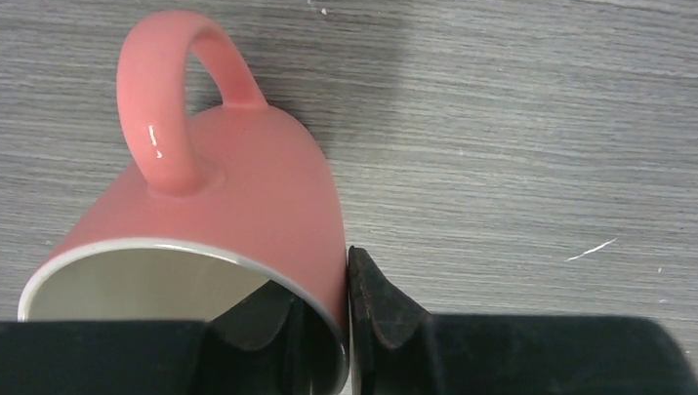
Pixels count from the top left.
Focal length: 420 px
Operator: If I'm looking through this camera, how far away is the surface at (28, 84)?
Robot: 6.8 inches
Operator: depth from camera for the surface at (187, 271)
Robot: 5.9 inches
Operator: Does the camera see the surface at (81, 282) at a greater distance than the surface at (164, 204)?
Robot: yes
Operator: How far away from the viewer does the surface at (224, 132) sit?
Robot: 4.8 inches
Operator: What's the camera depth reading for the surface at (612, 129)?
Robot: 7.2 inches
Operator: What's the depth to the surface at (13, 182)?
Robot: 7.9 inches
